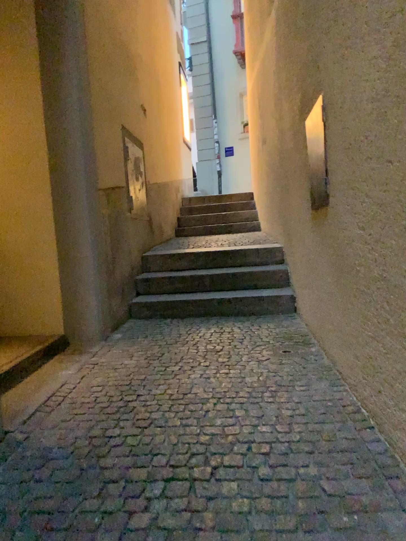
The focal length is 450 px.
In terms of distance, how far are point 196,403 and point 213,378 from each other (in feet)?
1.03

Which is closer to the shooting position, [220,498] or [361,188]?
[220,498]

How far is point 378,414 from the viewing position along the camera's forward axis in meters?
1.51

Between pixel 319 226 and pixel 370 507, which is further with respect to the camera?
pixel 319 226

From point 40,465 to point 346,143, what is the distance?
1581 mm

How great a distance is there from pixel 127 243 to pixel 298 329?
1637mm

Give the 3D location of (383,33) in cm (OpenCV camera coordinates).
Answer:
(53, -67, 131)

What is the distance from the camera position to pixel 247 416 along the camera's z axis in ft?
5.67

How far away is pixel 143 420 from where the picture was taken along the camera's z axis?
5.72 ft

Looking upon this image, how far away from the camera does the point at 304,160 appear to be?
2797 millimetres

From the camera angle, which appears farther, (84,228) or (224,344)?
(84,228)

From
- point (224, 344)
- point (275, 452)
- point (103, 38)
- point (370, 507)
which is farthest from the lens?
point (103, 38)

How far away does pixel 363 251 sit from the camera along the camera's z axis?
1.62 metres

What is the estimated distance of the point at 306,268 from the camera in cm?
312

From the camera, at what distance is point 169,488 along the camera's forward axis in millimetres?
1270

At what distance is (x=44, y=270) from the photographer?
306 cm

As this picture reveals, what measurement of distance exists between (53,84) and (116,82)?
91 centimetres

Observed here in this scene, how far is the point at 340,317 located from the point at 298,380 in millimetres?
354

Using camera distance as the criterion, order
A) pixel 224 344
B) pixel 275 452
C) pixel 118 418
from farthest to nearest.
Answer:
pixel 224 344 → pixel 118 418 → pixel 275 452

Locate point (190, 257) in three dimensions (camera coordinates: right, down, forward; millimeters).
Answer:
(-118, -68, 4480)

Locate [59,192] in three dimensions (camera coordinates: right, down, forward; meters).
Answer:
(-0.96, -0.49, 3.01)

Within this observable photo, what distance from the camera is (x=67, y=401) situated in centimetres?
198

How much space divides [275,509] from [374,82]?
1262 mm
